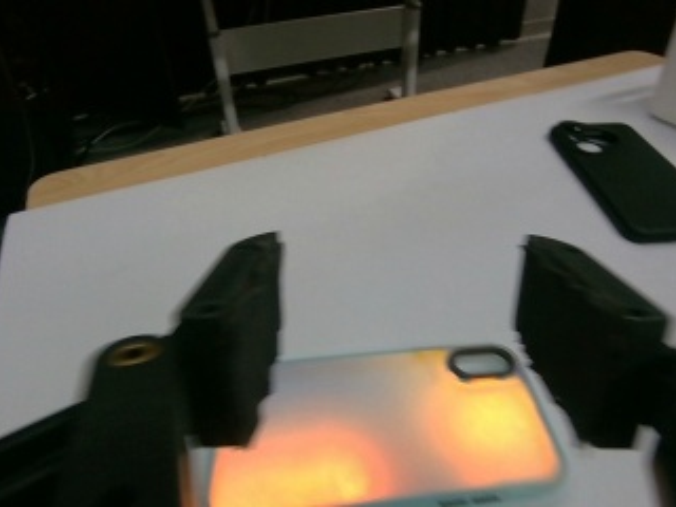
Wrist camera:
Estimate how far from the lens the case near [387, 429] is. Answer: around 0.210 m
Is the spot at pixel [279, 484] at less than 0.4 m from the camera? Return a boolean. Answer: true
